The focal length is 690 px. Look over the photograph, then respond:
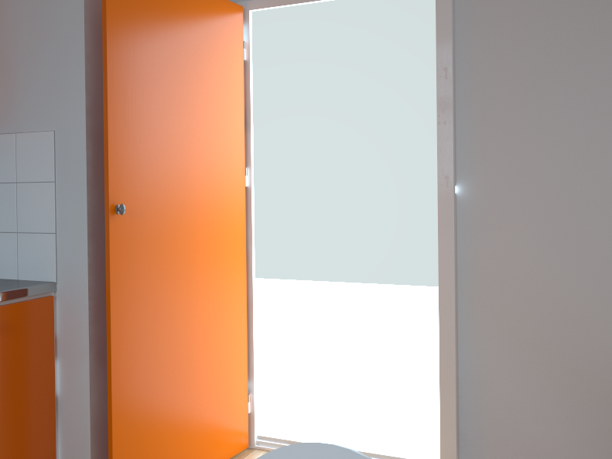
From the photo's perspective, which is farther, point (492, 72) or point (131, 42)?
point (492, 72)

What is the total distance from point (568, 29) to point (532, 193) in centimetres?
63

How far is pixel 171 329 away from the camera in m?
2.66

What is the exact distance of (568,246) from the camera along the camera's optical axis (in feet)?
8.74

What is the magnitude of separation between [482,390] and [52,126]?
6.41 feet

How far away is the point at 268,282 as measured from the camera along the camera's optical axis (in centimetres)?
1717

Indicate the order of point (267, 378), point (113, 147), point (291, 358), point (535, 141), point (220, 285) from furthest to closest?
1. point (291, 358)
2. point (267, 378)
3. point (220, 285)
4. point (535, 141)
5. point (113, 147)

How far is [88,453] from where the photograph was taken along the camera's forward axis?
2.45m

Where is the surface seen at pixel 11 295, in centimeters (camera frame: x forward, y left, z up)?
(227, 99, -22)

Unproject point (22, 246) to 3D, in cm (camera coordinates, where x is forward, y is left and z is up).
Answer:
(251, 105, -6)

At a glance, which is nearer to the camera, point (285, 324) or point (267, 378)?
point (267, 378)

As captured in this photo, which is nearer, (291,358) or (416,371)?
(416,371)

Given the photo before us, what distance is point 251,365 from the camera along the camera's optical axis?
125 inches

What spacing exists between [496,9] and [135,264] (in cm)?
171

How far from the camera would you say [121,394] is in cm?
242

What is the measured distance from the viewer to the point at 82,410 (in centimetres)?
245

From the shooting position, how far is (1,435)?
2.25m

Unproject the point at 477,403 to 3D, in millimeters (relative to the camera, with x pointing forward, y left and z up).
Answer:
(2831, -689, -699)

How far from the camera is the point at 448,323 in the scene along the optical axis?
2824 mm

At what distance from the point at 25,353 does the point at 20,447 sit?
0.32m

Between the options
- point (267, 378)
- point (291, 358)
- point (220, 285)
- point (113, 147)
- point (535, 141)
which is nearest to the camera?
point (113, 147)

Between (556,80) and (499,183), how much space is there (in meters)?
0.44

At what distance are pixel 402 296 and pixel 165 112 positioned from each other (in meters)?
12.6
